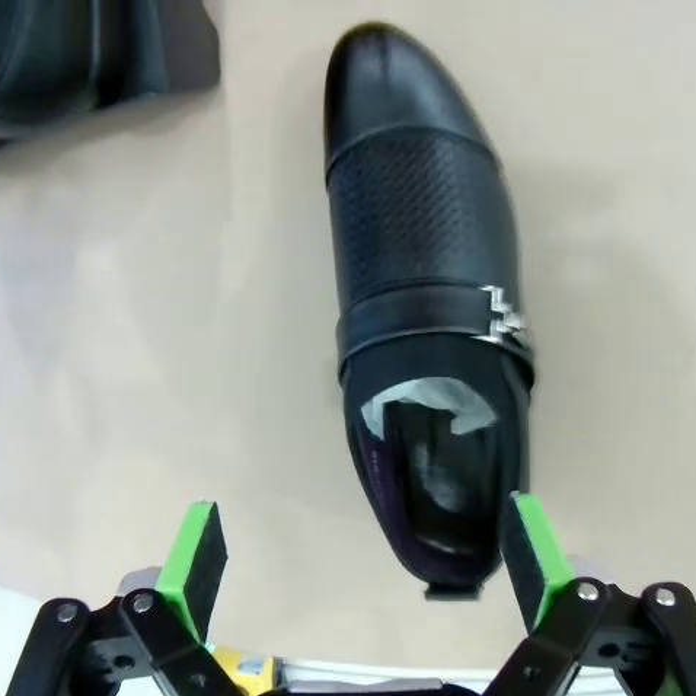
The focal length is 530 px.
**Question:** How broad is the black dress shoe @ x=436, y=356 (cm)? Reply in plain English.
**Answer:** I'd put it at 7.6 centimeters.

